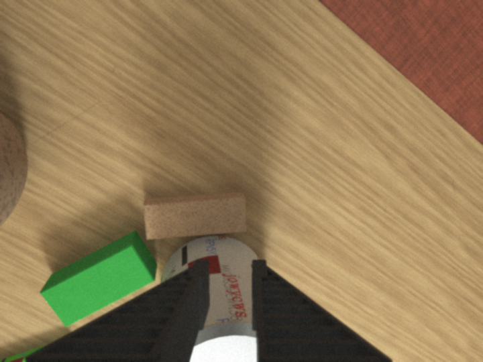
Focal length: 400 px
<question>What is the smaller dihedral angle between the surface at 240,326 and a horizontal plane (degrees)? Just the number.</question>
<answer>47</answer>
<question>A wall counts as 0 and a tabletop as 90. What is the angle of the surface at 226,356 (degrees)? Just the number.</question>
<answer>90</answer>
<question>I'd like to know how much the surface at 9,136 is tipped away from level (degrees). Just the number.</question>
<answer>82</answer>
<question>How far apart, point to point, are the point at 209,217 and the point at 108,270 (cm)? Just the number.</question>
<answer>7.1</answer>
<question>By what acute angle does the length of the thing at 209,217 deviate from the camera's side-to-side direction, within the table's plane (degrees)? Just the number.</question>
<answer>2</answer>
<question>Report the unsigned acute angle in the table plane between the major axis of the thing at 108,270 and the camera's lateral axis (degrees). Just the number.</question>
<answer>26</answer>
